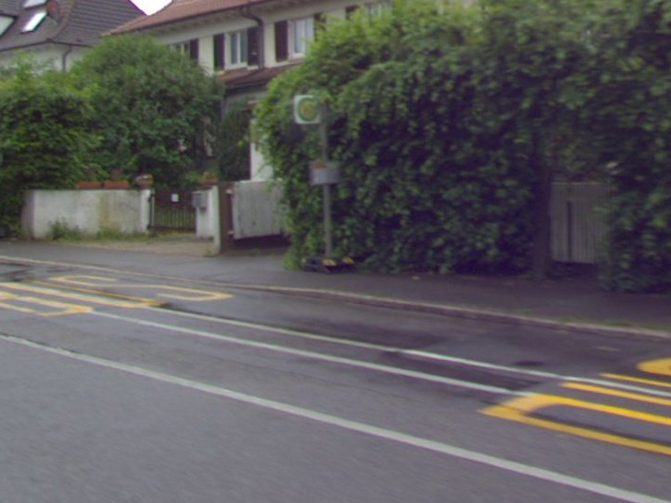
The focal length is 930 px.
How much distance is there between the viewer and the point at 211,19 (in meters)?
33.5

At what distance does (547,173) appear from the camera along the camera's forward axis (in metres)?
11.7

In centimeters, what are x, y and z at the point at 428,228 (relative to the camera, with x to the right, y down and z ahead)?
(126, -29, 1263)

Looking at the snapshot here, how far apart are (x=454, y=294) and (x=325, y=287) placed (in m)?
1.99

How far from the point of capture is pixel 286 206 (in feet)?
48.0

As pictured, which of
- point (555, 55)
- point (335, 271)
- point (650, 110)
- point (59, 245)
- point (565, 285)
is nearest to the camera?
point (650, 110)

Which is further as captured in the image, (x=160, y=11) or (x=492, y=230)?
(x=160, y=11)

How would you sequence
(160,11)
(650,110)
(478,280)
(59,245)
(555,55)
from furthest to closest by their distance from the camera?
(160,11)
(59,245)
(478,280)
(555,55)
(650,110)

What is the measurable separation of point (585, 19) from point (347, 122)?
4278 mm

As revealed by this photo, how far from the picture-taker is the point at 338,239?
1390 centimetres

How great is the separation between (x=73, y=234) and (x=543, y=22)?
15225 millimetres

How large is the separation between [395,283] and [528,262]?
175cm

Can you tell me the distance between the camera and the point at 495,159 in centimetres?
1153

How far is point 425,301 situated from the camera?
1069cm

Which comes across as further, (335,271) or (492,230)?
(335,271)

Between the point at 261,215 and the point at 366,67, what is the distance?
4.50 m

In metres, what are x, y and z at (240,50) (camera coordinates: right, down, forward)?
(-3.30, -6.95, 33.60)

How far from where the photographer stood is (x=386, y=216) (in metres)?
13.0

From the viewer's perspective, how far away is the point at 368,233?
13.4 meters

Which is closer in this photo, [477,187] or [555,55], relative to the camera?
[555,55]

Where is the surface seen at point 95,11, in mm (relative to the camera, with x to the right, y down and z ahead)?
(-11550, -11461, 47043)

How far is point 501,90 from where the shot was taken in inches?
433

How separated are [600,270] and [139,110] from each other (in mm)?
19188
